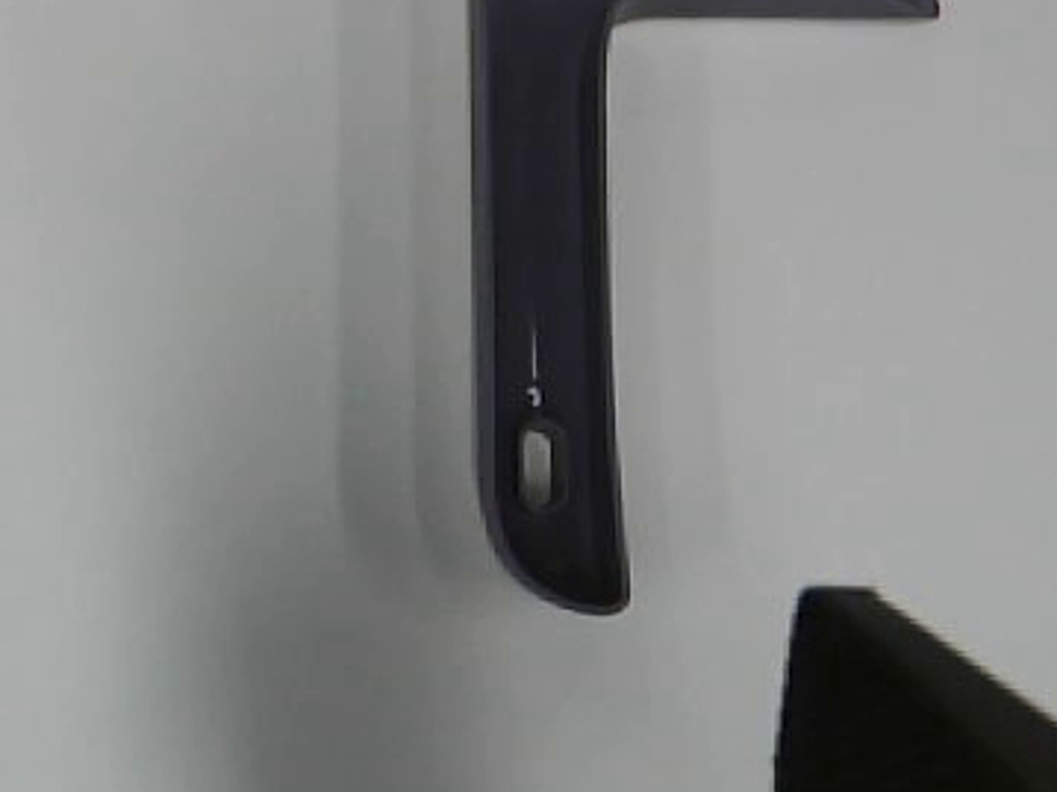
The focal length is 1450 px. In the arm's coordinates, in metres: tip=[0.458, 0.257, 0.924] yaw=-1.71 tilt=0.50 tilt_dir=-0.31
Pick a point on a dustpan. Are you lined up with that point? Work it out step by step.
Dustpan: pixel (560, 266)
Spot straight below the gripper: (261, 583)
Gap right in the picture ≈ 0.062 m
Gap up in the picture ≈ 0.066 m
Picture right, in the arm's axes = (cos(yaw), sin(yaw)) = (cos(-1.71), sin(-1.71)) = (-0.139, -0.990)
Picture up, in the arm's axes = (-sin(yaw), cos(yaw)) = (0.990, -0.139)
Move = gap right × picture right + gap up × picture up = 0.062 × (-0.139, -0.990) + 0.066 × (0.990, -0.139) = (0.057, -0.071) m
Goal = tip + move = (0.458, 0.257) + (0.057, -0.071) = (0.515, 0.186) m
Length of the move = √(0.057² + (-0.071)²) = 0.091 m
Lined up (within 0.02 m)? 0.091 ≥ 0.02, so no
